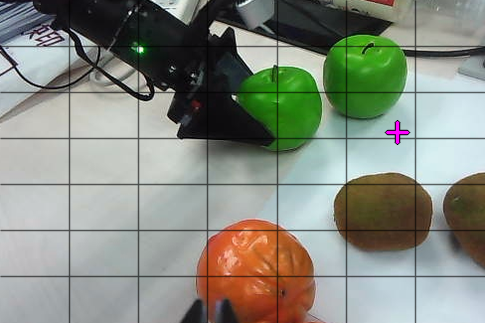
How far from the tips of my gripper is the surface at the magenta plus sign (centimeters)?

about 37.3 centimetres

